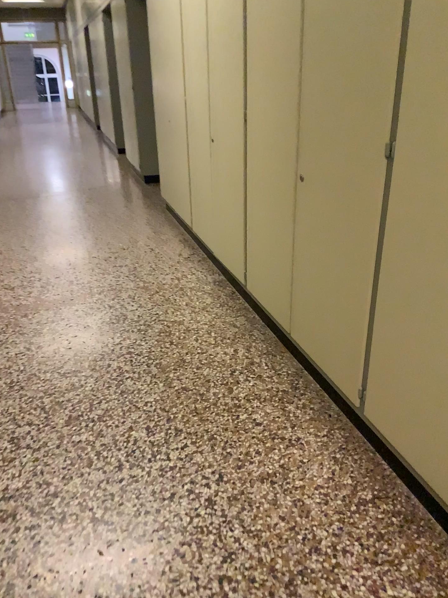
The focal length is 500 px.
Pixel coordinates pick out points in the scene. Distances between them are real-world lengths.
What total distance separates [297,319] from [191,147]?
1.95 m

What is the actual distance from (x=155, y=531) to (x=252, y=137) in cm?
191

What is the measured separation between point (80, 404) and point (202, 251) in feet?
6.68

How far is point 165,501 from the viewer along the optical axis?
5.88ft

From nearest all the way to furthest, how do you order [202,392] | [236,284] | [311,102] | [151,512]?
[151,512], [311,102], [202,392], [236,284]

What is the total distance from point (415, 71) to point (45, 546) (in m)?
1.84

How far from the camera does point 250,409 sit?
2.25m

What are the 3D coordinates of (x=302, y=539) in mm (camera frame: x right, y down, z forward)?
(254, 780, 1638)

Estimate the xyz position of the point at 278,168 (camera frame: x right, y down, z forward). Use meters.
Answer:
(0.26, -0.62, 2.39)

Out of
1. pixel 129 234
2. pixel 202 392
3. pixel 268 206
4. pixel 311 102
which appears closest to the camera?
pixel 311 102

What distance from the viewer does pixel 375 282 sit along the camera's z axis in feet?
5.73

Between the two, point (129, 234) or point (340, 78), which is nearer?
point (340, 78)

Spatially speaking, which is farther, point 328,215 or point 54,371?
point 54,371

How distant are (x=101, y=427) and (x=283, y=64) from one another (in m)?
1.78

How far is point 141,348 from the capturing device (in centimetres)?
278

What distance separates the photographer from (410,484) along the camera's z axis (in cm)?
175

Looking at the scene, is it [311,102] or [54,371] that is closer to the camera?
[311,102]

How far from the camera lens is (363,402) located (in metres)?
1.96

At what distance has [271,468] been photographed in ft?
6.31

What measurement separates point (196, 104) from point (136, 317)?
1585 millimetres

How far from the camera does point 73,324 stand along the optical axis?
9.99 ft

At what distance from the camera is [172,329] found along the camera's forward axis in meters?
2.96

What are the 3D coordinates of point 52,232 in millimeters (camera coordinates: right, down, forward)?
(-1575, -611, 4571)
